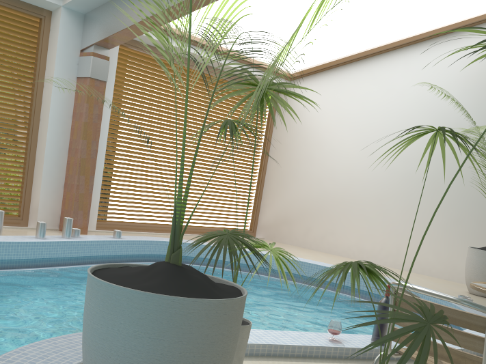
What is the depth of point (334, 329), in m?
4.258
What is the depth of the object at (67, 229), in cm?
753.2
